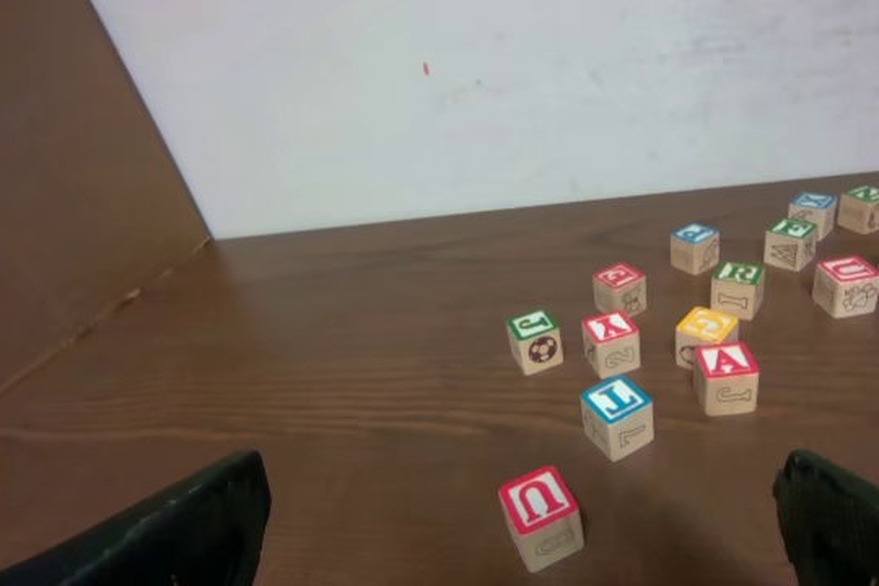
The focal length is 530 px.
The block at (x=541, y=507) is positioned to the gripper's right.
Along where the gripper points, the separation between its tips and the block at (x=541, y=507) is 0.11m.
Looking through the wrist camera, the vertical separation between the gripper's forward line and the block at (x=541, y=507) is 0.12m down.
